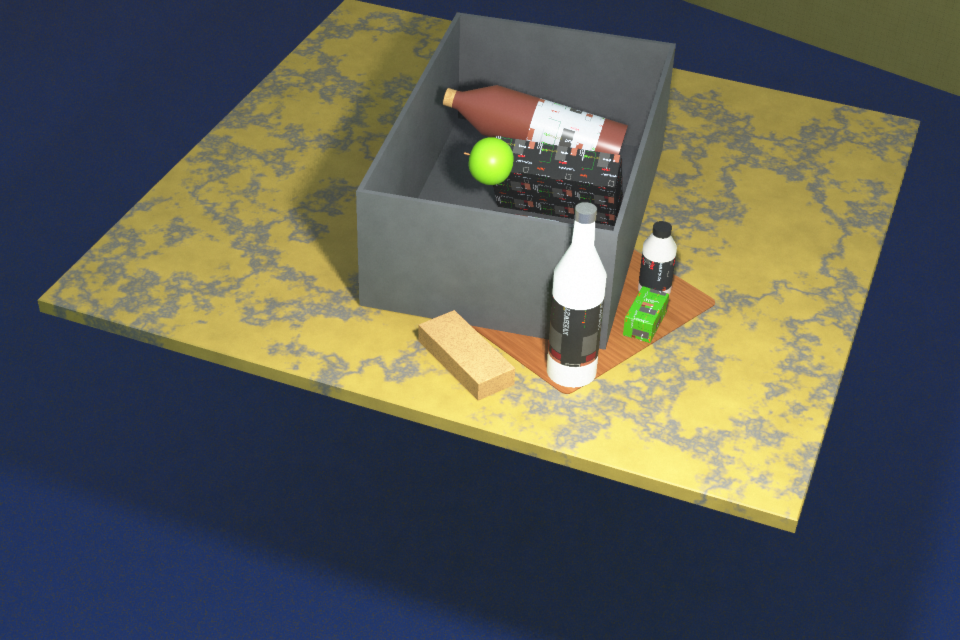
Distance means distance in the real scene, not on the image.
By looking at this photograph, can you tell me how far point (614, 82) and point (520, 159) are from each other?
0.345 metres

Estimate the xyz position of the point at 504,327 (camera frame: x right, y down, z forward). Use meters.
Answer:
(0.038, 0.012, 2.318)

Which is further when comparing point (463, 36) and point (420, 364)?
point (463, 36)

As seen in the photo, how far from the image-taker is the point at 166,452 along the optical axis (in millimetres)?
3278

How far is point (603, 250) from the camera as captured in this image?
218.1 cm

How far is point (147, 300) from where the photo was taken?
236.2cm

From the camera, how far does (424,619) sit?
2935mm

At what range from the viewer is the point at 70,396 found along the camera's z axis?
11.191ft

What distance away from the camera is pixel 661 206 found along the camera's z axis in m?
2.608

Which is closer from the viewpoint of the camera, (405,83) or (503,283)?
(503,283)

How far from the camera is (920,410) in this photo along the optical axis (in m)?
3.458

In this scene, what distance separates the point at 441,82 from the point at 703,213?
1.698 ft

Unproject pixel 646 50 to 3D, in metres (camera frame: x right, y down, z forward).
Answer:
(0.296, -0.479, 2.624)

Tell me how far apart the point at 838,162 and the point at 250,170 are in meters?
1.080

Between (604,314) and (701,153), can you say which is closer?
(604,314)

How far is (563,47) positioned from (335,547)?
1.143m

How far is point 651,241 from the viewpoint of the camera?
2348mm
